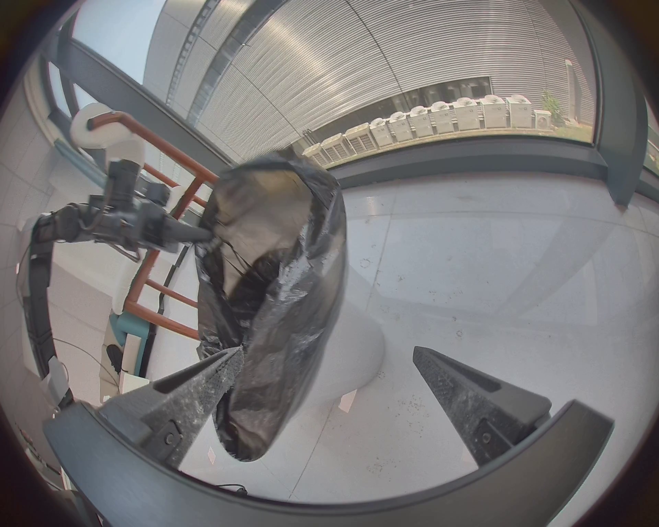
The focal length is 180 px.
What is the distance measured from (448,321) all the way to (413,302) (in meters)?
0.08

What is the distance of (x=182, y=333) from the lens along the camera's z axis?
367 mm

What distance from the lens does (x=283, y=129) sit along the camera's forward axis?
565mm

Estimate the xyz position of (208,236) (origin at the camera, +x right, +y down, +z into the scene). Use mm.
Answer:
(-159, -37, 210)

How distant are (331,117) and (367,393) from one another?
0.75 meters

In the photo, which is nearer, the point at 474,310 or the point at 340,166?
the point at 474,310

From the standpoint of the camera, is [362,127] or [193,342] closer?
[362,127]

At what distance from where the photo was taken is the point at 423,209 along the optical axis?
1.367 feet

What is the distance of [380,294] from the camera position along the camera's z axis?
38.9cm

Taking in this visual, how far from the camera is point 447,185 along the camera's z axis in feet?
1.30

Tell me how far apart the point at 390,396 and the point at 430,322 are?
160 mm

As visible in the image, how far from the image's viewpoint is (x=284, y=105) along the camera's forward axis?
0.46m

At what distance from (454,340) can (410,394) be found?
125 mm

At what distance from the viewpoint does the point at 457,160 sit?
0.36 meters

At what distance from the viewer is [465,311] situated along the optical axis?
271 mm

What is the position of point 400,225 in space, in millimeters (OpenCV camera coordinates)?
(187, -99, 437)

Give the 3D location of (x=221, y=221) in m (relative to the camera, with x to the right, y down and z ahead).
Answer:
(-0.141, -0.057, 0.211)

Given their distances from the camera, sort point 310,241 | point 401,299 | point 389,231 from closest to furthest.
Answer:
point 310,241
point 401,299
point 389,231

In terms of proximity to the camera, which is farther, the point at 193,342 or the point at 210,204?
the point at 193,342

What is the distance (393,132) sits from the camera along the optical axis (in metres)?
0.45

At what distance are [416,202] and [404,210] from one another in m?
0.04

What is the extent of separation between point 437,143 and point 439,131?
3.8 centimetres

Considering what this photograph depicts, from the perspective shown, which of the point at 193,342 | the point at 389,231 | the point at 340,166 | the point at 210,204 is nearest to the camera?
the point at 210,204
